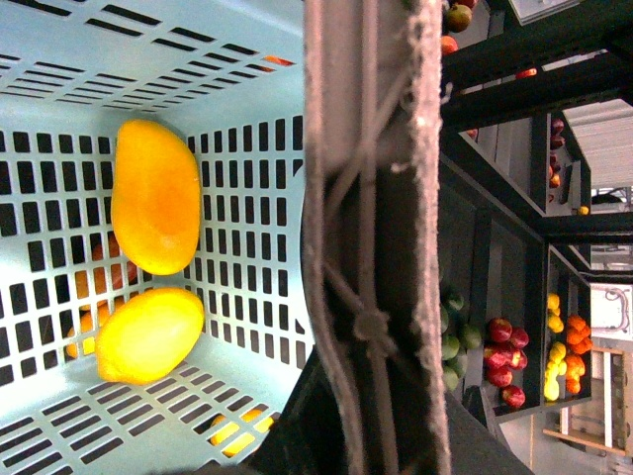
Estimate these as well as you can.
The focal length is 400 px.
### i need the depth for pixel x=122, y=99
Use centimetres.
22.4

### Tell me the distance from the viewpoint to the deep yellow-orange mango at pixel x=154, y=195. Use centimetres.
23.2

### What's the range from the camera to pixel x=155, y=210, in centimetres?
22.9

